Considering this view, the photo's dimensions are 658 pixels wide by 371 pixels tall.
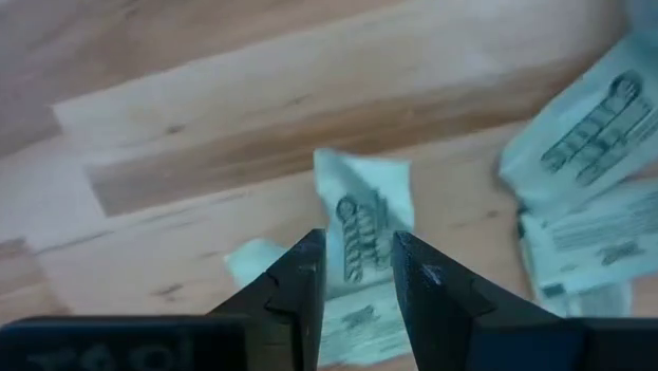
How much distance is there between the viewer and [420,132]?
0.113 metres

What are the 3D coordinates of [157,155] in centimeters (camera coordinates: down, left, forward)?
(-1.0, 6.0, 12.0)

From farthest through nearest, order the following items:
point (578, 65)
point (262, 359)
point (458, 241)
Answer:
point (458, 241)
point (578, 65)
point (262, 359)

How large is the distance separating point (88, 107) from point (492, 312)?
0.438 feet

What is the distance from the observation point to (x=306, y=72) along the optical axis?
10.9cm

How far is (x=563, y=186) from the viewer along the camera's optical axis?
10.9 cm

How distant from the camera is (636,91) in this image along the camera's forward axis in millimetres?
100

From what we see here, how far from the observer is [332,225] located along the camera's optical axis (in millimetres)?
119

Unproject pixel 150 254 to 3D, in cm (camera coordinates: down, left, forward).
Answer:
(2.7, 7.0, 13.3)

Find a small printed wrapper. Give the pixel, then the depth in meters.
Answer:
(363, 244), 0.119 meters

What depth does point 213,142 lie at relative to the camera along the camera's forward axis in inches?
4.64

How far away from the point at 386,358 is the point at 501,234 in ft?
0.227

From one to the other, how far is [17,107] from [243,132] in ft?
0.255

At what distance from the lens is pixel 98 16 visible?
107mm

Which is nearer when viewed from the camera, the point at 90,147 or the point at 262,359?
the point at 262,359

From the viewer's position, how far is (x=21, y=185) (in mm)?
126

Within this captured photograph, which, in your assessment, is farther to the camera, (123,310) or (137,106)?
(123,310)

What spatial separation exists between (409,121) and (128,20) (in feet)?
0.309
